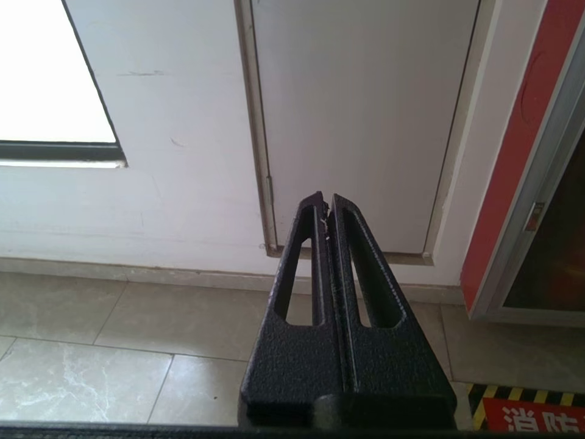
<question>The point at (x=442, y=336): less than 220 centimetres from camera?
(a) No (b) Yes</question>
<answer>b</answer>
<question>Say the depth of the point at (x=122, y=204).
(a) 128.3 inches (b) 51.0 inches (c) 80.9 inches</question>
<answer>b</answer>
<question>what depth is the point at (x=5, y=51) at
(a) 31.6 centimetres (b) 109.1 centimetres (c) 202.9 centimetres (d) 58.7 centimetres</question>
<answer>b</answer>
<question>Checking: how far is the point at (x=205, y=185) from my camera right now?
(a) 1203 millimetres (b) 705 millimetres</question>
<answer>a</answer>
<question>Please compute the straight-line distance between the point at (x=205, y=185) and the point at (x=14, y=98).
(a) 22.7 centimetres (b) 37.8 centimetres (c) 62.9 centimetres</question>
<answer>c</answer>
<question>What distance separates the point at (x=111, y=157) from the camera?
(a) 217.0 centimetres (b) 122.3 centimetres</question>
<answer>b</answer>
